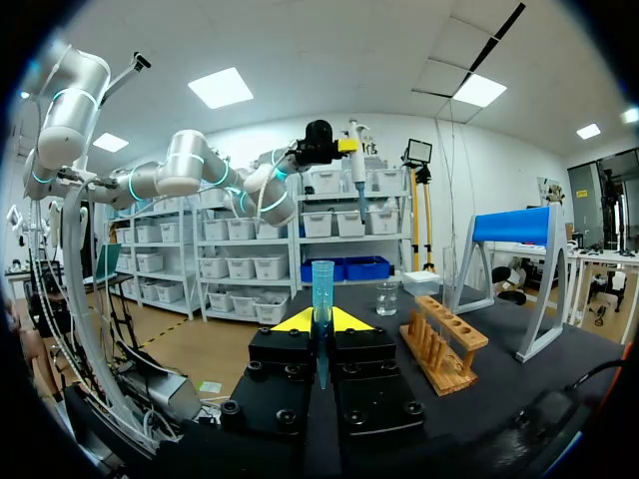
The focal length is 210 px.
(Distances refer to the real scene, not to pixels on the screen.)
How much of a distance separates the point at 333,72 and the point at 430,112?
5.086 ft

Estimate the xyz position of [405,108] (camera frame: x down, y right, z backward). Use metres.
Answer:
(-1.697, 1.112, -2.344)

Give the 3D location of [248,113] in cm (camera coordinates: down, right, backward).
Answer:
(-161.9, -102.2, -238.2)

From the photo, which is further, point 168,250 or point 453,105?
point 168,250

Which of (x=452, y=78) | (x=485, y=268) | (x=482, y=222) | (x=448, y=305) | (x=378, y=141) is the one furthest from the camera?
(x=378, y=141)

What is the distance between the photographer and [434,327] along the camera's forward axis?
1.392 ft

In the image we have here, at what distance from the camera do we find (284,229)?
2.225 m

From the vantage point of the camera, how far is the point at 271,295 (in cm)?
219.9

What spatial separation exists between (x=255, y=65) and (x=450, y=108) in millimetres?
2524

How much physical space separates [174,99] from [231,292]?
2482 mm

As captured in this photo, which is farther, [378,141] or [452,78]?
[378,141]

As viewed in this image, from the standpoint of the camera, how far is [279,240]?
6.699ft

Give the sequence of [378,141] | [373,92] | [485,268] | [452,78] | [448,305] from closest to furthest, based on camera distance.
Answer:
1. [448,305]
2. [485,268]
3. [452,78]
4. [373,92]
5. [378,141]

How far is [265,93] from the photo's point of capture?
2016 mm

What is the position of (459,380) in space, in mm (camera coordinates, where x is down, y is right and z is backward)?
(216, 199, -202)

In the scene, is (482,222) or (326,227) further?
(326,227)

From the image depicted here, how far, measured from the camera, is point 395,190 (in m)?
1.990

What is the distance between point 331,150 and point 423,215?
2344 millimetres

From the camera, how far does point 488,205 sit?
2433 millimetres

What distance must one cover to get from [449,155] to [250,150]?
281.4cm

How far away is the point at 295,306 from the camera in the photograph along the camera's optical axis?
662mm

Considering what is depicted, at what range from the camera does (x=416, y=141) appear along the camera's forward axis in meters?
1.679

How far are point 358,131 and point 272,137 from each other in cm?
257.3
